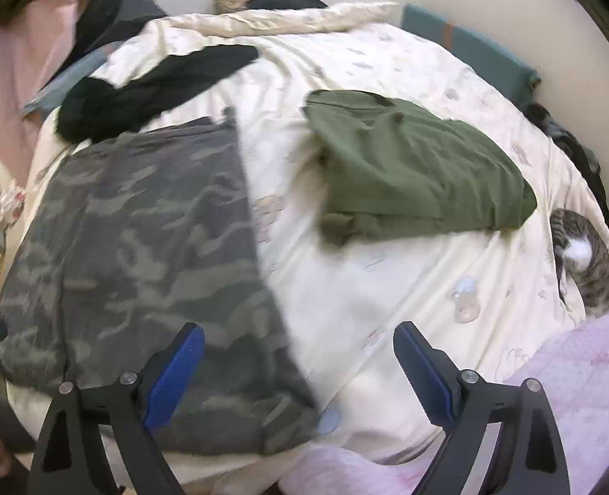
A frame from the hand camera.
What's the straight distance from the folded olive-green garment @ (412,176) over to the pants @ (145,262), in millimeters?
308 millimeters
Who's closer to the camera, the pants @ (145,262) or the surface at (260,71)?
the pants @ (145,262)
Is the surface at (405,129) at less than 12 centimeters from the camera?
no
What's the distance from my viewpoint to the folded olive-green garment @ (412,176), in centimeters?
25.0 centimeters
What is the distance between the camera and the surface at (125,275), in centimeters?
23.2 centimeters
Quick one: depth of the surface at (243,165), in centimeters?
34.0 centimeters
